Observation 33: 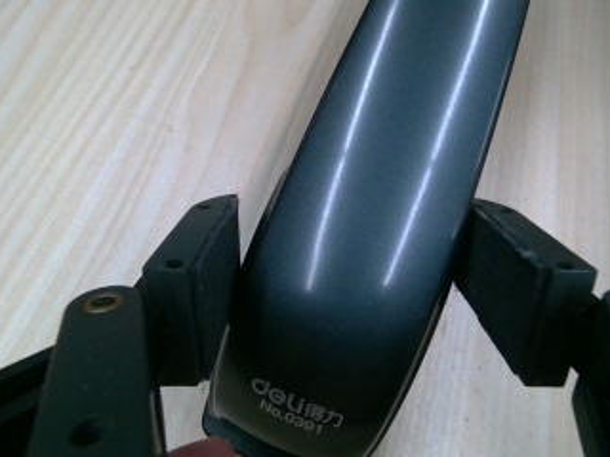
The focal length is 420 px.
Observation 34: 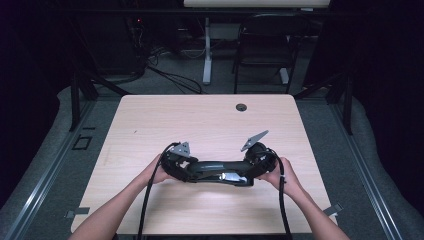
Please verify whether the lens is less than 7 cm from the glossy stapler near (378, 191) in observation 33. no
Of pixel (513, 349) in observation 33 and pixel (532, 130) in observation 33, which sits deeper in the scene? pixel (532, 130) in observation 33
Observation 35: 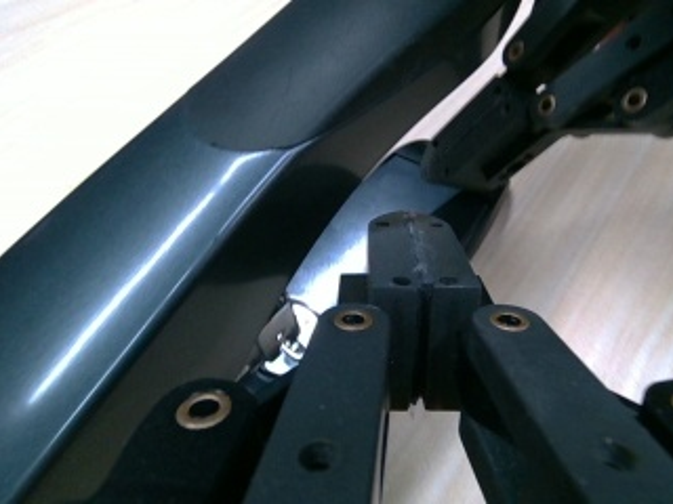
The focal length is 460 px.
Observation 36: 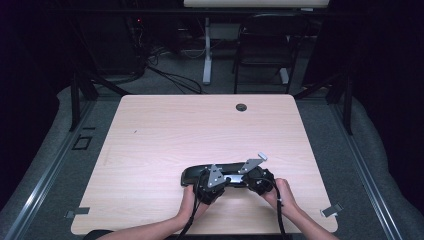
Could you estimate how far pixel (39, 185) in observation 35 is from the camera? about 21.3 cm
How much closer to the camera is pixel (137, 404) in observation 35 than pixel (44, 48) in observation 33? 12.1 cm
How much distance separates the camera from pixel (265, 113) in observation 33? about 18.0 cm
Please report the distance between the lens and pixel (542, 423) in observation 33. about 13.1 cm
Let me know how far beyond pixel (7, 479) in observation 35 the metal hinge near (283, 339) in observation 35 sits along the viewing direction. about 5.9 cm
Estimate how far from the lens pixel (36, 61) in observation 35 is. about 27.3 cm
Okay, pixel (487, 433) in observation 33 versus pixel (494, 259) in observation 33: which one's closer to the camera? pixel (494, 259) in observation 33
